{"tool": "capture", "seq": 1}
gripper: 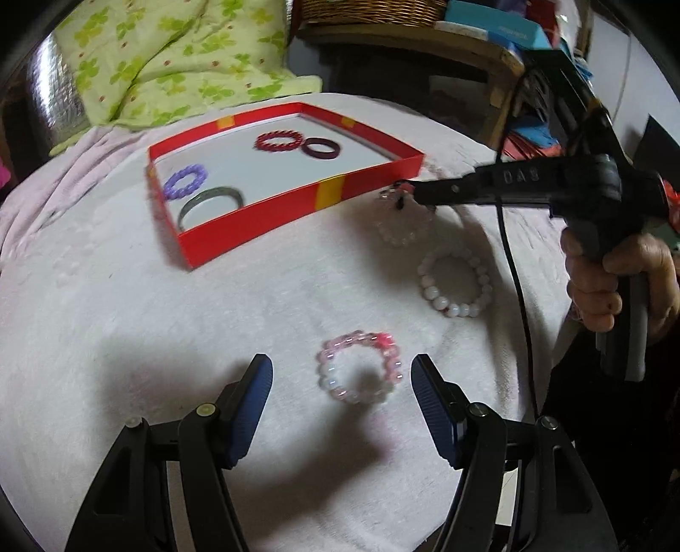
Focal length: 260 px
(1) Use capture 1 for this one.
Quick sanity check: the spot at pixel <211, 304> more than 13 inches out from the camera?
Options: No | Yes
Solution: No
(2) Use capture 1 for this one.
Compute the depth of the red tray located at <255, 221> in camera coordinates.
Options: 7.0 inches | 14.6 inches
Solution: 7.0 inches
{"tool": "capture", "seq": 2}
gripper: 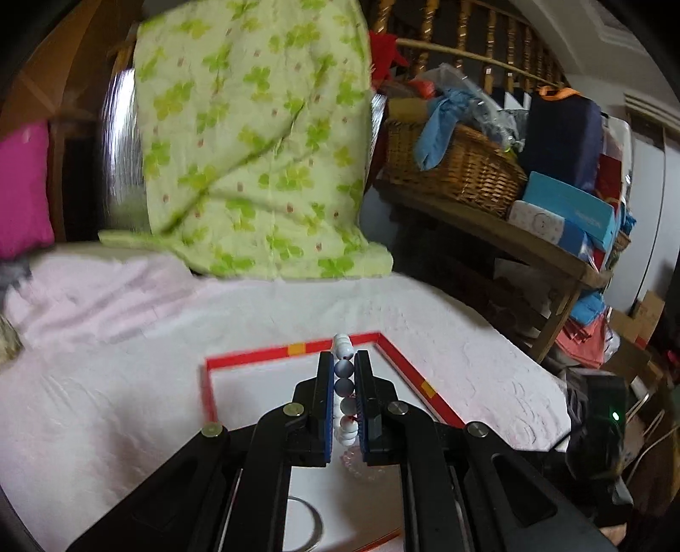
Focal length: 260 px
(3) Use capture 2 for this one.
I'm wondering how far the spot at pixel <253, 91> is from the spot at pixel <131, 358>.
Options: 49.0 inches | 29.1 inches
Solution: 29.1 inches
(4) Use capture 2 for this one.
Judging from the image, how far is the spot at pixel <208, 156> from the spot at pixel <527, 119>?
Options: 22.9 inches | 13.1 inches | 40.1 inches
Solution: 40.1 inches
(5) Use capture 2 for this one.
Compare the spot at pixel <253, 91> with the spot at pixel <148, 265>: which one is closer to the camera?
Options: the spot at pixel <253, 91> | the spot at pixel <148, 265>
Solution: the spot at pixel <148, 265>
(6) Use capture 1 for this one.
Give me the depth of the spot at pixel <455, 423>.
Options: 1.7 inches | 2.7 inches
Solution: 2.7 inches
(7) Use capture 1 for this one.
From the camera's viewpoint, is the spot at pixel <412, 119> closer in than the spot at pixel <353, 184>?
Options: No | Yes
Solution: No
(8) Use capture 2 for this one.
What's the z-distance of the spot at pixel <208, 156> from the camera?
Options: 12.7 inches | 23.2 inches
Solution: 23.2 inches
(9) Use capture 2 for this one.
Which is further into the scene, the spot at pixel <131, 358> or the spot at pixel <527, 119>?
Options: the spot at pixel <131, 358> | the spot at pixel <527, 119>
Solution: the spot at pixel <527, 119>
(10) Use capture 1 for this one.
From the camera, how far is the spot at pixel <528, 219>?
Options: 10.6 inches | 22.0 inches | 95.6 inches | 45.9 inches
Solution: 10.6 inches
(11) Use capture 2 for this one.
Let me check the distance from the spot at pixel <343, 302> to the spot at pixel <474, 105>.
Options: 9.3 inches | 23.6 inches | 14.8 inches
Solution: 23.6 inches
